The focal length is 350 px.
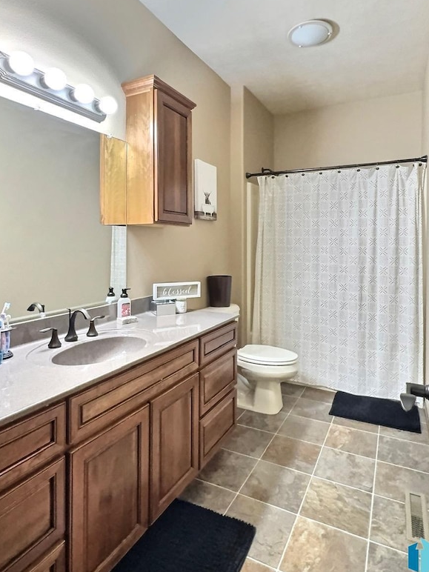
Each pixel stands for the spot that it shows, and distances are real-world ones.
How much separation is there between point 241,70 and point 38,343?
2499 millimetres

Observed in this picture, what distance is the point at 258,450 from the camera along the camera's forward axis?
2119 millimetres

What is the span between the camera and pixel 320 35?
2280 millimetres

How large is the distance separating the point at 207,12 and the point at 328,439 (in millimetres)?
2725

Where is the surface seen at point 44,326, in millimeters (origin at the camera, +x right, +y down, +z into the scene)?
(-740, 178, 1551)

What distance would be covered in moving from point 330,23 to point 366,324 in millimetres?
2093

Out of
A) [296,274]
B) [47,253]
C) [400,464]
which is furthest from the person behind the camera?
[296,274]

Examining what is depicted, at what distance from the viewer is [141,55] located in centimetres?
207

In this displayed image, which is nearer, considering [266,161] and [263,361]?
[263,361]

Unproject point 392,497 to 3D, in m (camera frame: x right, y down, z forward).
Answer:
(0.89, 1.05, 1.71)

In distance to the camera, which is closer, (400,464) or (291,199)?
(400,464)

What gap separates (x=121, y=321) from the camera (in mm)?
1867

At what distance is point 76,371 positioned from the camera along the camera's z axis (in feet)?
3.82

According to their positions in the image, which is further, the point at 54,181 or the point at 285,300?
the point at 285,300

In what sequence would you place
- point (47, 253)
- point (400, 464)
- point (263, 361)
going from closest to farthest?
point (47, 253)
point (400, 464)
point (263, 361)

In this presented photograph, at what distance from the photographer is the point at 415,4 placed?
6.61 feet

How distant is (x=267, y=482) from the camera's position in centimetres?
183

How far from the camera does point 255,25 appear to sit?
2221mm

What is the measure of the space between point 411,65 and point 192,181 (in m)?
1.93

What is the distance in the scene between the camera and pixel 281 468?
1946 millimetres

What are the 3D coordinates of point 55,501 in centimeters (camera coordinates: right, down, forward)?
(-45, 62, 100)

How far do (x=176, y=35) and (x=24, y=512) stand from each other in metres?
2.65

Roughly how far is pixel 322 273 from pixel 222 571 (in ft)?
7.31
